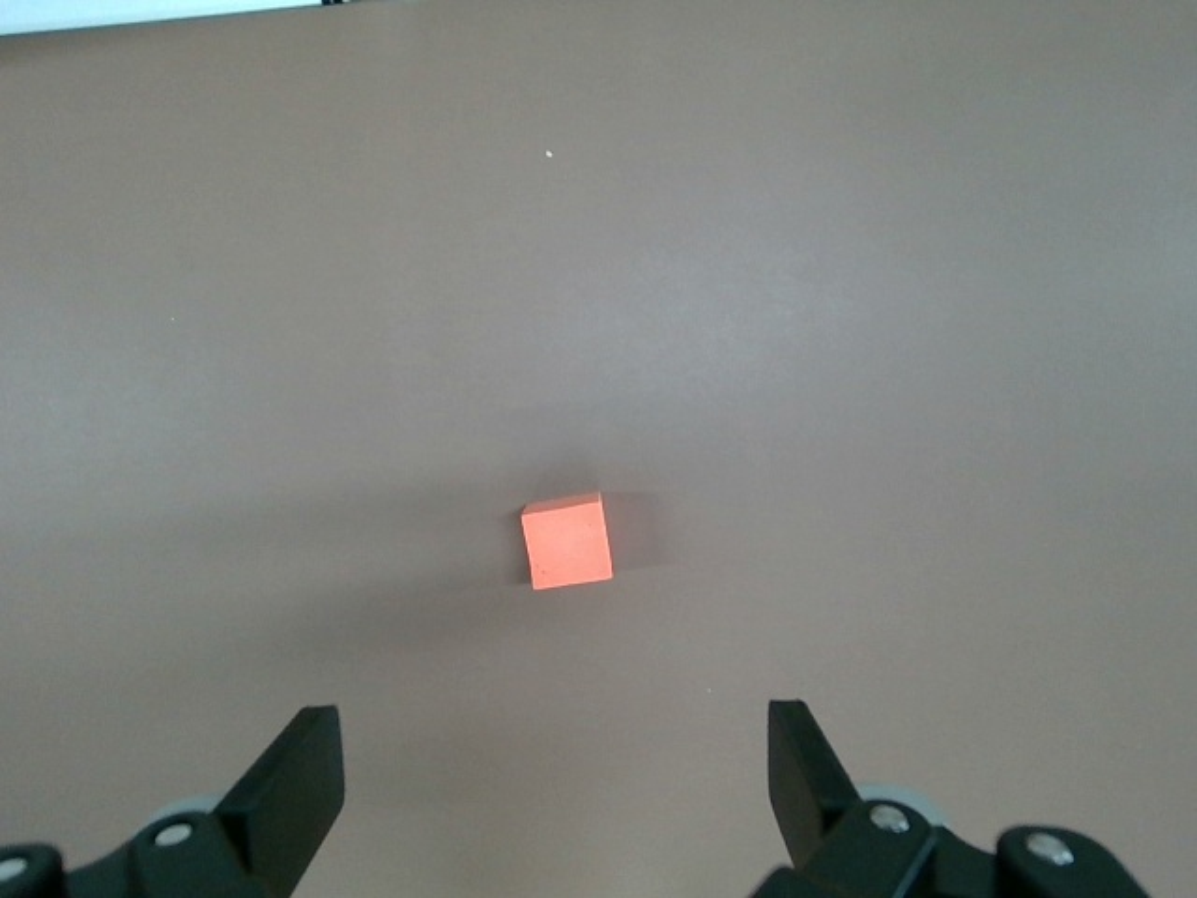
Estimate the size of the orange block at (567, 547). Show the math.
Real size ≈ 6.6 cm
Edges: (560, 500), (573, 585)
Size in pixels = sqrt((573 - 560)^2 + (585 - 500)^2) = 86 px
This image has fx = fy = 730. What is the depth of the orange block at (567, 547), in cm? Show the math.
Depth = focal length * real size / size in pixels = 730 * 6.6 / 86 = 56.0 cm
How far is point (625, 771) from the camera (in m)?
0.632
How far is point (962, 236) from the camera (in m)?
0.591
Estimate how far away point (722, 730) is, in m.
0.628
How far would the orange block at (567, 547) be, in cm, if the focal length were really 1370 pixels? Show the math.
Depth = focal length * real size / size in pixels = 1370 * 6.6 / 86 = 105.1 cm
